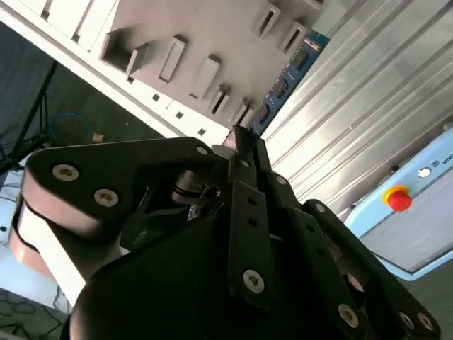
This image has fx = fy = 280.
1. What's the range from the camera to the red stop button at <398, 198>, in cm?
25.6 cm.
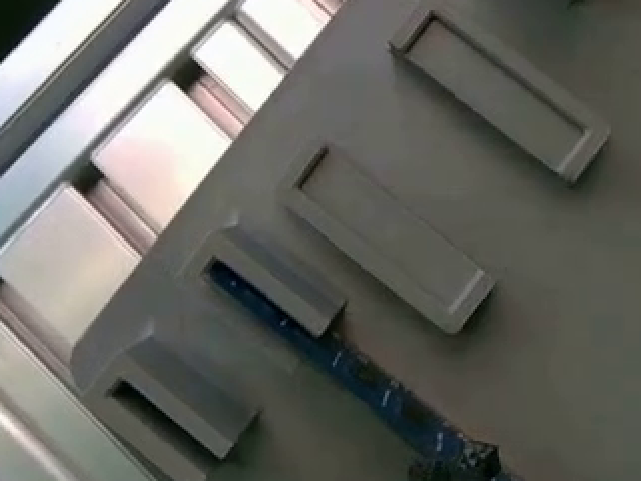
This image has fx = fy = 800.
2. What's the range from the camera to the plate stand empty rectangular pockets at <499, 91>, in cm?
19.7 cm.
